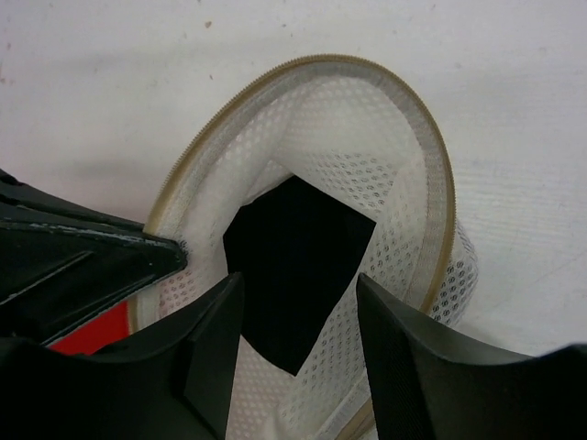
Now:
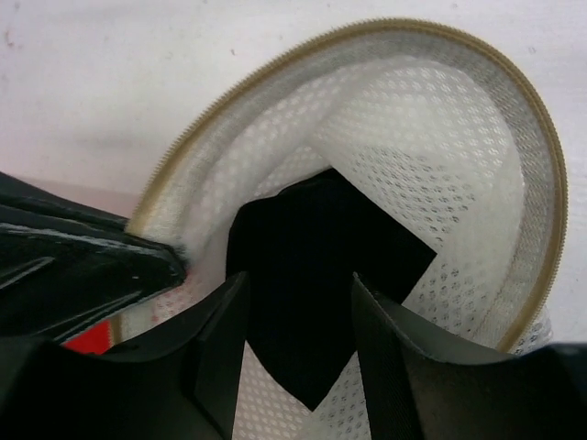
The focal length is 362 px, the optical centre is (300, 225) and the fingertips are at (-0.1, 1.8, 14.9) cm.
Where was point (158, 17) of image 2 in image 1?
[143, 52]
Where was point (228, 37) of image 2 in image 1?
[206, 65]
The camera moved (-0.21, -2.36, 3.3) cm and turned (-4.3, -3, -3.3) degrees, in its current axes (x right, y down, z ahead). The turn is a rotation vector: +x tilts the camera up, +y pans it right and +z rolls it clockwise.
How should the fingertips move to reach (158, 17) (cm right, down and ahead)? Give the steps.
Match in image 1: (143, 52)
Lens distortion: small, but the shift is too small to rely on once the turn is undone
Depth by eye: about 28.4 cm
Right of the camera: about -11.4 cm
Down from the camera: about -16.6 cm
Offset = (right, down, depth) - fingertips = (-11.4, -16.6, 28.4) - (-0.1, 1.8, 14.9) = (-11.3, -18.4, 13.5) cm
Between the fingers? no
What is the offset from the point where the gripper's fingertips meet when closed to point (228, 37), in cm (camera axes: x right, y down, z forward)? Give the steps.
Match in image 1: (206, 65)
Lens distortion: small
Corrected for the turn = (206, 65) rotated by (4.3, 3, 3.3) degrees = (233, 29)
Parallax in y = 29 - 37 = -8 px, too small to triangulate
Depth by eye: about 26.0 cm
Right of the camera: about -5.2 cm
Down from the camera: about -13.7 cm
Offset = (right, down, depth) - fingertips = (-5.2, -13.7, 26.0) - (-0.1, 1.8, 14.9) = (-5.1, -15.5, 11.1) cm
Between the fingers? no
